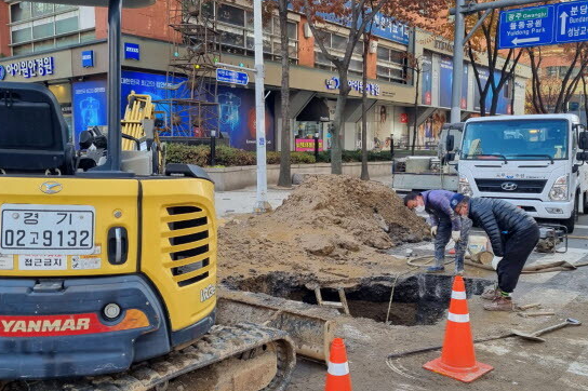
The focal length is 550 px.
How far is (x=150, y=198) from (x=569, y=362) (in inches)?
156

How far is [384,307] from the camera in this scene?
7.35 meters

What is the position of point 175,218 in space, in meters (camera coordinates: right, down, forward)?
(-0.67, 0.13, 3.12)

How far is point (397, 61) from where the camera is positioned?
3510cm

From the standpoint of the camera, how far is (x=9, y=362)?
2.78 m

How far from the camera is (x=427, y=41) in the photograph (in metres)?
35.9

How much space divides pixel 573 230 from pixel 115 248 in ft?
35.7

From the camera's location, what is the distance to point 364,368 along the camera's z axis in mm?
4709

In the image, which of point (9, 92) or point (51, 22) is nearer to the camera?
point (9, 92)

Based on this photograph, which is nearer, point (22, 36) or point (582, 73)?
point (22, 36)

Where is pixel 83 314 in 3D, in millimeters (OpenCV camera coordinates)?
(-1063, 603, 2826)

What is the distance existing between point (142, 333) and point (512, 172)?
9656mm

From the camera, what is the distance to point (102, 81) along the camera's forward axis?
20.7 meters

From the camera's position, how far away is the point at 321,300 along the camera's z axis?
6.94 metres

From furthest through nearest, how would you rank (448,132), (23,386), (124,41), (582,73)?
(582,73) > (124,41) > (448,132) > (23,386)

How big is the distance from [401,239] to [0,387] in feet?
27.4

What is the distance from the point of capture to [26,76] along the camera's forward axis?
891 inches

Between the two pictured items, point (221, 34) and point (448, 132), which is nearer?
point (448, 132)

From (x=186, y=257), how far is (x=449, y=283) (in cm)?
506

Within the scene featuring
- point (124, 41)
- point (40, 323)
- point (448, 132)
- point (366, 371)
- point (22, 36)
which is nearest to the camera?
point (40, 323)

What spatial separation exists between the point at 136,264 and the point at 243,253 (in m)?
5.24

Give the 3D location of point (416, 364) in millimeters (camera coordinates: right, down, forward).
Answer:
(1054, 1450, 4786)

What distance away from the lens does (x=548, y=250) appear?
9.54 metres
